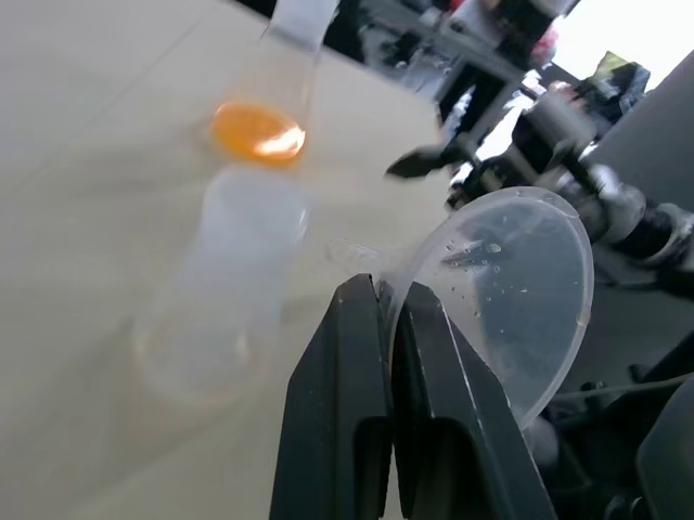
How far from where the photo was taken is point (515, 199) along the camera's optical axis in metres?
0.109

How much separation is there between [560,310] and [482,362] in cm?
8.2

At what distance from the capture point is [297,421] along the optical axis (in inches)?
2.37

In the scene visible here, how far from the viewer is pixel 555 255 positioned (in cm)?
12.8

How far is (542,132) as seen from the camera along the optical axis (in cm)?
29.6

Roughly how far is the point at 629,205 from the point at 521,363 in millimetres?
275

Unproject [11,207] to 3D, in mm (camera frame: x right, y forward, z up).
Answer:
(-209, 261, 33)

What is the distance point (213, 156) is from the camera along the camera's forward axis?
377 mm

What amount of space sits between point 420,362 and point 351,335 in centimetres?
1.2

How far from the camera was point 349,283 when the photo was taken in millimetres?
83

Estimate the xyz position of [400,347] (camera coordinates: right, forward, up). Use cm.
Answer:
(0.9, 7.3, -1.5)

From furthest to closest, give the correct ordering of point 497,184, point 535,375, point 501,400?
point 497,184 → point 535,375 → point 501,400

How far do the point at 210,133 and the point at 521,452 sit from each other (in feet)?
1.316

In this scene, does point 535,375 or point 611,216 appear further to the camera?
point 611,216

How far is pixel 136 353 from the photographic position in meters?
0.237

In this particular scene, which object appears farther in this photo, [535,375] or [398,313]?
[535,375]

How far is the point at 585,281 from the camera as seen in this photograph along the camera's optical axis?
12.9cm

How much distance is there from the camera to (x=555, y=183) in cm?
31.5

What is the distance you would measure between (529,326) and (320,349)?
0.094m

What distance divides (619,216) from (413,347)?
1.126 ft

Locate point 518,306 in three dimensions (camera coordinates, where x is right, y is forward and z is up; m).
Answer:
(0.055, 0.137, -0.015)

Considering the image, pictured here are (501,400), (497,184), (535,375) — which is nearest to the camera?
(501,400)

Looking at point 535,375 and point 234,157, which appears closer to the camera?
point 535,375
